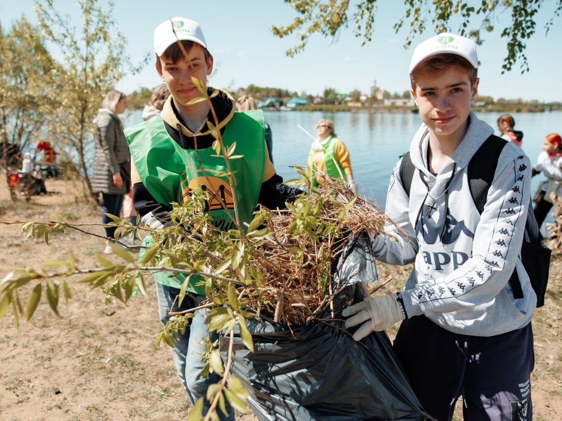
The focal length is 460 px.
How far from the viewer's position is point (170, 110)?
1.89 metres

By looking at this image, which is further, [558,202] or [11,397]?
[558,202]

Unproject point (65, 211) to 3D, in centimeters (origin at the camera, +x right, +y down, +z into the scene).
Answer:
(-369, 2, 777)

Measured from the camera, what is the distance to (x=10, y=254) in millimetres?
5385

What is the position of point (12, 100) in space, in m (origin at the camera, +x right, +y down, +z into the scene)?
(-5.40, -2.22, 9.13)

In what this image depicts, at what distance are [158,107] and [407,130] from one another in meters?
31.3

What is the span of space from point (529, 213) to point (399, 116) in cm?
5635

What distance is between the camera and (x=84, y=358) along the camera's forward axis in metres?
3.25

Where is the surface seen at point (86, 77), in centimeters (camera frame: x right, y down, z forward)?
(-305, -208, 713)

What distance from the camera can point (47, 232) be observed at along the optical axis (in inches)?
45.9

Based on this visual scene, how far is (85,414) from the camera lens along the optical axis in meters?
2.61

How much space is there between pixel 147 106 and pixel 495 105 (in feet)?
198

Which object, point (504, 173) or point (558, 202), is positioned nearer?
point (504, 173)

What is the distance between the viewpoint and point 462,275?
1.42 meters

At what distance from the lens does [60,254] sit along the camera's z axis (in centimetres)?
542

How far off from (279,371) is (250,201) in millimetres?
771

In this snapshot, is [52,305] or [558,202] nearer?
[52,305]

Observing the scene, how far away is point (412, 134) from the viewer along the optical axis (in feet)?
96.2

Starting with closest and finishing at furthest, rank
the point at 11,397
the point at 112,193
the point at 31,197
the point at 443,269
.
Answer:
the point at 443,269
the point at 11,397
the point at 112,193
the point at 31,197

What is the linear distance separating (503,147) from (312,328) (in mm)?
814

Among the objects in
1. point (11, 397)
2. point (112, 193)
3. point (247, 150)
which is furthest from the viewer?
point (112, 193)

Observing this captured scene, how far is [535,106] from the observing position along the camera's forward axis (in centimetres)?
5339

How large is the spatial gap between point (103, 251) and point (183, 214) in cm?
454
